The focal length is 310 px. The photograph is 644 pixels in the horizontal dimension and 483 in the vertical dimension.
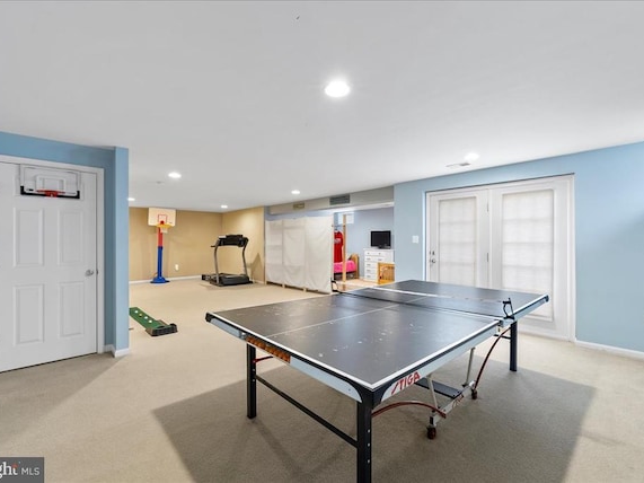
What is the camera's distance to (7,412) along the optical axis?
2314mm

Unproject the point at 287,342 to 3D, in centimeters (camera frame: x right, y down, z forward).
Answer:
(-18, 51, 156)

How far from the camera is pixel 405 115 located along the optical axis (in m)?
2.55

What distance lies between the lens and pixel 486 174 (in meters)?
4.42

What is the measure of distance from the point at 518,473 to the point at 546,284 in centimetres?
306

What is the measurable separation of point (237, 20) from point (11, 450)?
2.79 m

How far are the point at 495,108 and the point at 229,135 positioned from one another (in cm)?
240

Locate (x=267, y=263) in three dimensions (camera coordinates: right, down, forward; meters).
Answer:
(-1.56, 0.64, 8.91)

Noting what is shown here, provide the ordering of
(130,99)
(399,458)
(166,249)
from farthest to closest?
1. (166,249)
2. (130,99)
3. (399,458)

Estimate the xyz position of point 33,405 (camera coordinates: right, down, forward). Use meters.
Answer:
(-2.24, 1.27, 2.41)

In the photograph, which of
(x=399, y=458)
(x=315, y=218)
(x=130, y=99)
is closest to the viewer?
(x=399, y=458)

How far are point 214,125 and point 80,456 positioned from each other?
8.40 feet

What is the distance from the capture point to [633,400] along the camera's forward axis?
240 cm

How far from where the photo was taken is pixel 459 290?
3185mm

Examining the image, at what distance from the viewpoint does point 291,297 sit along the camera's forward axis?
22.3 feet

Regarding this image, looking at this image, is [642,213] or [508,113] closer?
[508,113]

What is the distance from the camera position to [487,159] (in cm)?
391

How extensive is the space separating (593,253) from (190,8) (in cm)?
450

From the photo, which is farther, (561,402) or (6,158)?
(6,158)

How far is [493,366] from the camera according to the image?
3111mm

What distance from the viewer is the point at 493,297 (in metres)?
2.78

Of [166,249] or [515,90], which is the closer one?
[515,90]

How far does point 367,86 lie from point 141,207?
9.07 meters
